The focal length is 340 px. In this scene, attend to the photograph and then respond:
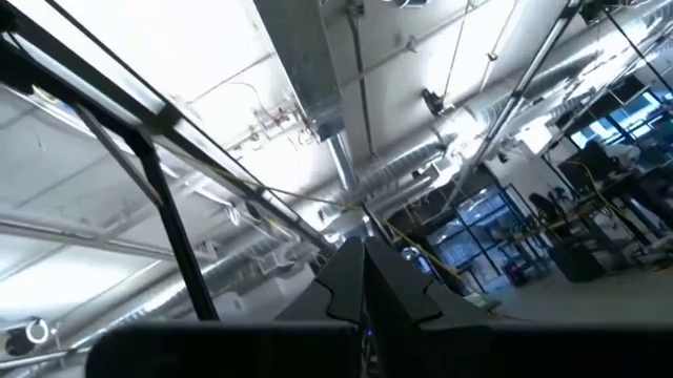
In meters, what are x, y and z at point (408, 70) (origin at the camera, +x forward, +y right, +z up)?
(3.718, 0.806, 1.325)

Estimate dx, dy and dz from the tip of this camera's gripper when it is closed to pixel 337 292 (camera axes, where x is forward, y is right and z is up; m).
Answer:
(-0.041, -0.010, -0.002)

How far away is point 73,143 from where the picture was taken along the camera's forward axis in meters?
2.761

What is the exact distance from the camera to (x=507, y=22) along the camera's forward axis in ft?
11.766

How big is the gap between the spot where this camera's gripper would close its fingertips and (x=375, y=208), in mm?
5758

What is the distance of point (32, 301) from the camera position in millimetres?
4252

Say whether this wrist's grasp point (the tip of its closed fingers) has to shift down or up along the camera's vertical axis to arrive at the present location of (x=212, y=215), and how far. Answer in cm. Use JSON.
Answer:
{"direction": "down", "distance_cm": 31.6}

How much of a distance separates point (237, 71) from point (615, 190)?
4.989 meters

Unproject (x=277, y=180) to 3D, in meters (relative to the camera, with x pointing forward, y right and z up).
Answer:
(4.534, -0.767, 0.157)

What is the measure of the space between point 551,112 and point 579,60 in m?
1.046

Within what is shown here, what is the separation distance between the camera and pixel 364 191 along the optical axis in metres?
5.485

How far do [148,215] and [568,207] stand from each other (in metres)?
5.582

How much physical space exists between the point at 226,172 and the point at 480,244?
4412 millimetres

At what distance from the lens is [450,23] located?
333.1 cm

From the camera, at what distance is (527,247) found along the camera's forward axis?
509.9cm

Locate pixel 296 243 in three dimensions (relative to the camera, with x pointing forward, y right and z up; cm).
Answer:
(577.0, -65.7, -86.7)

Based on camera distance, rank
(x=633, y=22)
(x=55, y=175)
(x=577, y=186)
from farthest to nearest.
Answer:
(x=577, y=186)
(x=633, y=22)
(x=55, y=175)

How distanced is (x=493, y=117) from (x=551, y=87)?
77.0cm

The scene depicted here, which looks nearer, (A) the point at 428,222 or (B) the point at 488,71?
(B) the point at 488,71

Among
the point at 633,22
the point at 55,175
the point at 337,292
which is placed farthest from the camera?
the point at 633,22

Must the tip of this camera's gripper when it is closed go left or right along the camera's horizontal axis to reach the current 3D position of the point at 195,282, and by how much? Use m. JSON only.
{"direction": "left", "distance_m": 0.366}

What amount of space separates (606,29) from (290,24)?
390.3 cm

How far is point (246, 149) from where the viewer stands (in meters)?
3.663

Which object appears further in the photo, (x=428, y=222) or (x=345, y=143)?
(x=428, y=222)

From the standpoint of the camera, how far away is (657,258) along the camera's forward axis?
13.312ft

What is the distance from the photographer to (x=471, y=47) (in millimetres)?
3765

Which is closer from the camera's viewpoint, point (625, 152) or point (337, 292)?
point (337, 292)
